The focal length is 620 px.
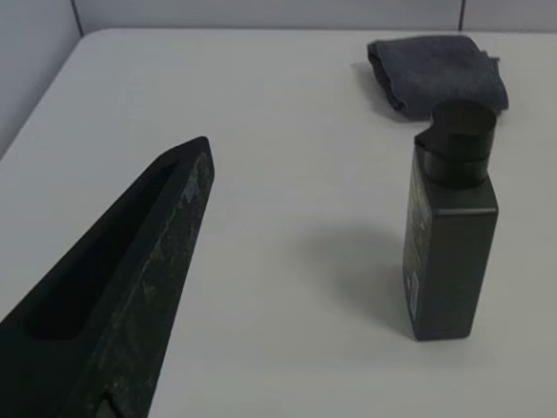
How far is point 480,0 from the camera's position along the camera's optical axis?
61.7 centimetres

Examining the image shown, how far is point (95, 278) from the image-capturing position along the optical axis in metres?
0.093

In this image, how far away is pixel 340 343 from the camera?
355 millimetres

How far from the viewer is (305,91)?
563 mm

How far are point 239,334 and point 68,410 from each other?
299 mm

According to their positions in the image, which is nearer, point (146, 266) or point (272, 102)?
point (146, 266)

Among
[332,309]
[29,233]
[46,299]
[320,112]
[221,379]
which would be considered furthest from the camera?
[320,112]

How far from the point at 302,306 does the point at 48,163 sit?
0.243 metres

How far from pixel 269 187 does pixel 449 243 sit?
194mm

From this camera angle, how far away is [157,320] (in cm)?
9.7

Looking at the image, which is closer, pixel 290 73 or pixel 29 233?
pixel 29 233

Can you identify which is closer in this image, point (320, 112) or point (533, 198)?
point (533, 198)

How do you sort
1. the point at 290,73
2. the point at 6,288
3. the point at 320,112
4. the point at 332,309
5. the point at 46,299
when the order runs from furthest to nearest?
the point at 290,73, the point at 320,112, the point at 6,288, the point at 332,309, the point at 46,299

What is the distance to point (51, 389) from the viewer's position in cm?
7.3

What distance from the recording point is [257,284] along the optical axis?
394mm

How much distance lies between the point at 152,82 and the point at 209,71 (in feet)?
0.174

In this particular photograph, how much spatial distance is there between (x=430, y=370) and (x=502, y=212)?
0.480 feet

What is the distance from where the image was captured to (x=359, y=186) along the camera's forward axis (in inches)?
18.02

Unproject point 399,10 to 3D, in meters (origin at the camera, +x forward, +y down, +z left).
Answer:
(0.635, -0.213, -0.129)

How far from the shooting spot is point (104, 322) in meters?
0.082

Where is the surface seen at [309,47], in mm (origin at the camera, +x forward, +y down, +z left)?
(626, -166, -33)

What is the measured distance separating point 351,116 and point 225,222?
161 millimetres

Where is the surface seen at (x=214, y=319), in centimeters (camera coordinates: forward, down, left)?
(37.7, 6.4, 3.5)
